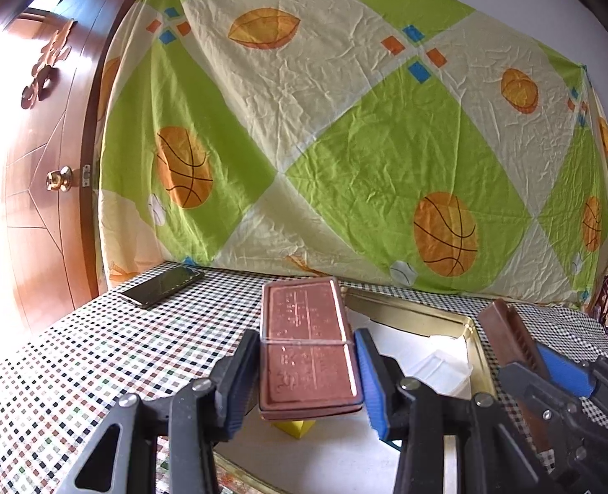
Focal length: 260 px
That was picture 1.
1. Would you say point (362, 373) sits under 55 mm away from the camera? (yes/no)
no
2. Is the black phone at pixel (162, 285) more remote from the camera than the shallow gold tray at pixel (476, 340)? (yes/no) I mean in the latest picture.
yes
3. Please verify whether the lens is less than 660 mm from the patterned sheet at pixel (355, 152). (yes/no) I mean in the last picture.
yes
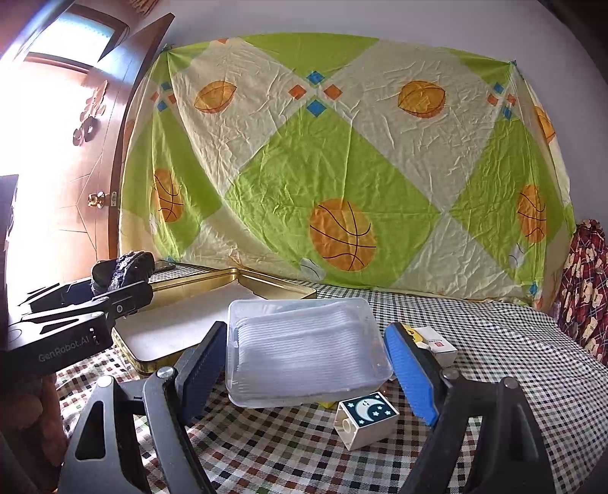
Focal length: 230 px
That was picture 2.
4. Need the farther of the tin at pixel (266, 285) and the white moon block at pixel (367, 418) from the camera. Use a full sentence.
Between the tin at pixel (266, 285) and the white moon block at pixel (367, 418), the greater distance from the camera belongs to the tin.
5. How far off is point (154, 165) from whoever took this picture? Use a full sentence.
Point (154, 165) appears at a camera distance of 568 mm.
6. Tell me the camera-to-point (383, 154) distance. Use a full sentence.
In camera coordinates, point (383, 154) has a depth of 475 mm.
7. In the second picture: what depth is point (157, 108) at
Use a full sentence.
The z-distance from the camera to point (157, 108) is 541 mm.
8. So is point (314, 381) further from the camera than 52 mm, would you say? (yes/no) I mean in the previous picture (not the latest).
yes
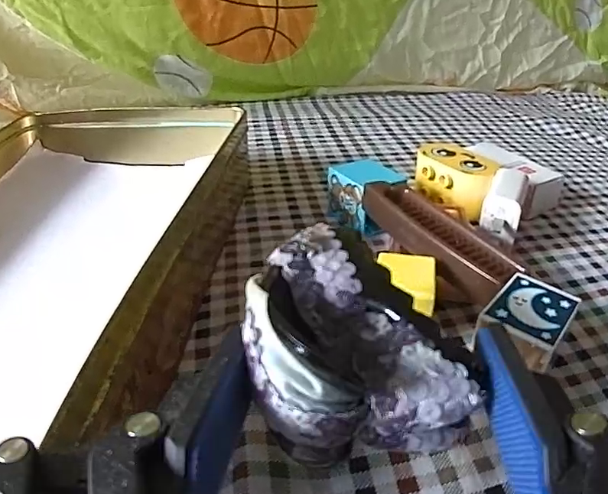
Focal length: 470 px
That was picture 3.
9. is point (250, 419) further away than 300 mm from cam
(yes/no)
no
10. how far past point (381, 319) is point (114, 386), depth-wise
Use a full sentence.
The range offset of point (114, 386) beyond point (381, 319) is 20 mm.
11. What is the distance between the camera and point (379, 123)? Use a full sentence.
Looking through the camera, point (379, 123) is about 454 mm away.
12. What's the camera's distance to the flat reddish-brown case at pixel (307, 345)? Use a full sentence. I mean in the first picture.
The range from the camera to the flat reddish-brown case at pixel (307, 345) is 106 mm.
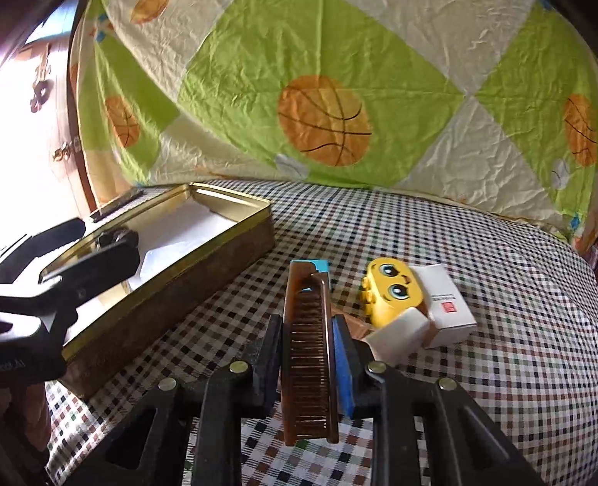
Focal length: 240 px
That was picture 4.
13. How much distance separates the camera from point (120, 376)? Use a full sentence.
Point (120, 376) has a depth from the camera of 130 mm.
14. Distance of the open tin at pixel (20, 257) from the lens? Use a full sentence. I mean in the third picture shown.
Relative to the camera, the open tin at pixel (20, 257) sits at a depth of 237 mm.
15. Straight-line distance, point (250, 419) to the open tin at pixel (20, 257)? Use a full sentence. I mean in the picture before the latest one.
As the crow flies, point (250, 419) to the open tin at pixel (20, 257) is 176 mm.
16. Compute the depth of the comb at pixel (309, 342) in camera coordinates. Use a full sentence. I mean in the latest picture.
The range from the camera to the comb at pixel (309, 342) is 106 mm.
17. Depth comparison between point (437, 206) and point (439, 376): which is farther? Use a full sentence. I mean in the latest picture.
Depth comparison of point (437, 206) and point (439, 376): the farther is point (437, 206).
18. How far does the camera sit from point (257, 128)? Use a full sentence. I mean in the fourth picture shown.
Point (257, 128) has a depth from the camera of 389 mm.
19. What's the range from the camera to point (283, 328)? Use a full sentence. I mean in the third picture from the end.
Point (283, 328) lies at roughly 116 mm from the camera.
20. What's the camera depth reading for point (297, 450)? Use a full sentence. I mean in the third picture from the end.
From where the picture was taken, point (297, 450) is about 132 mm away.
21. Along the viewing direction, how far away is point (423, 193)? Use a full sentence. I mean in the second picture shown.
Point (423, 193) lies at roughly 471 mm from the camera.
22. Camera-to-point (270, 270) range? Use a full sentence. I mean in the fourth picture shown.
Relative to the camera, point (270, 270) sits at a depth of 242 mm.
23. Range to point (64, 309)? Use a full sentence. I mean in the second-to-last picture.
The distance between the lens and point (64, 309) is 203 mm.
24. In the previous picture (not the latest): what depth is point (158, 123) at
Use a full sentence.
From where the picture was taken, point (158, 123) is about 330 mm away.
